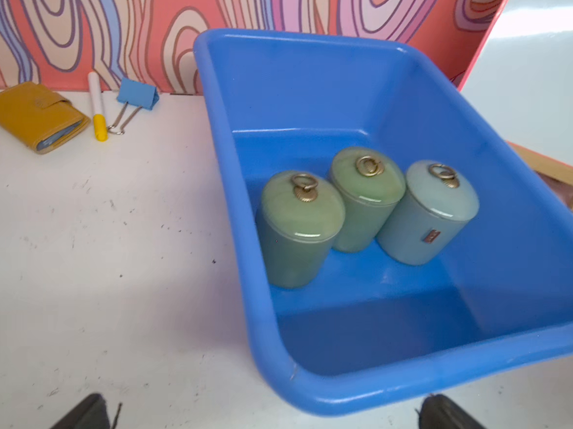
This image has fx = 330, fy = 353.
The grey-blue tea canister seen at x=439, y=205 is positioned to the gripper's right.
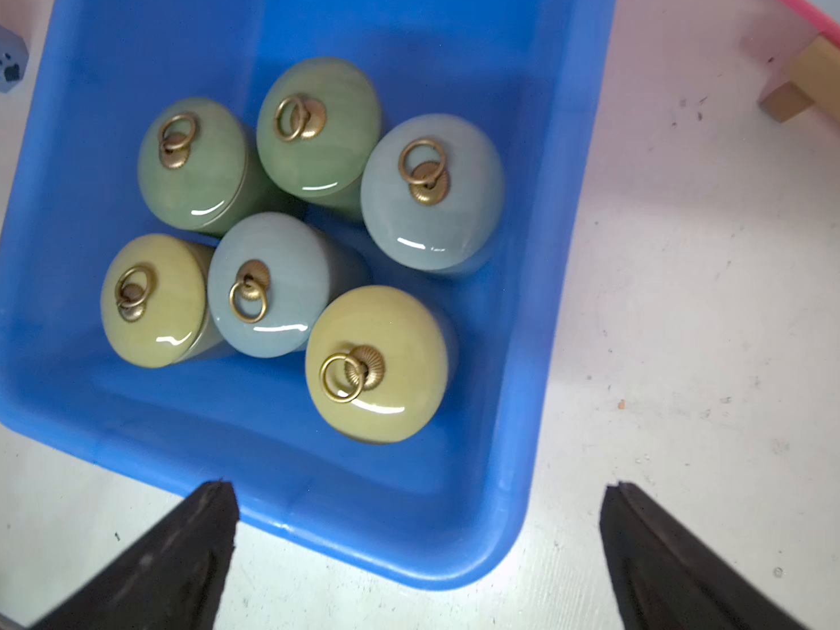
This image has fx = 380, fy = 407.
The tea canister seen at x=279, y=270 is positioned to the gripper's left.
